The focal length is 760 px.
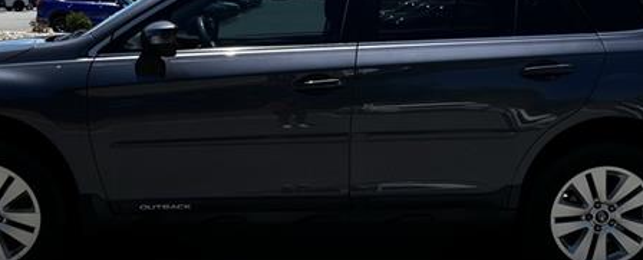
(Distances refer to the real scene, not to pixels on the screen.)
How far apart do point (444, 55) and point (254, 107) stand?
93cm

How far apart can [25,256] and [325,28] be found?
184cm

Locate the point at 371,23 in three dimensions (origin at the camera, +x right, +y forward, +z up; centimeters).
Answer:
(24, 366, 51)

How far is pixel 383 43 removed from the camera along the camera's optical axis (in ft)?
11.9

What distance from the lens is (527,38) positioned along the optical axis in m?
3.70

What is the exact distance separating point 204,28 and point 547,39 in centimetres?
166

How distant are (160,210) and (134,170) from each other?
24cm

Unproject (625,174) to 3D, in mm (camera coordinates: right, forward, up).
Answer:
(1470, 3744, -215)

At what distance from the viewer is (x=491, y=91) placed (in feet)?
11.8

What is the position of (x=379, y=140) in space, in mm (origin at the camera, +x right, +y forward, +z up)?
(273, 3613, -47)

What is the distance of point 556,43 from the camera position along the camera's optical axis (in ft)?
12.1

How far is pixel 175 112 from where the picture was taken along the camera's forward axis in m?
3.54

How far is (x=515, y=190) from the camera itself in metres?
3.77

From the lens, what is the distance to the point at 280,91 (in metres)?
3.54

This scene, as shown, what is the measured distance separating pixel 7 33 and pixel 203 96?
20615 mm

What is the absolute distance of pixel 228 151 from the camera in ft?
11.8

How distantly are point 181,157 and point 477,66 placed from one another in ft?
4.78

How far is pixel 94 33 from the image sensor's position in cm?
366
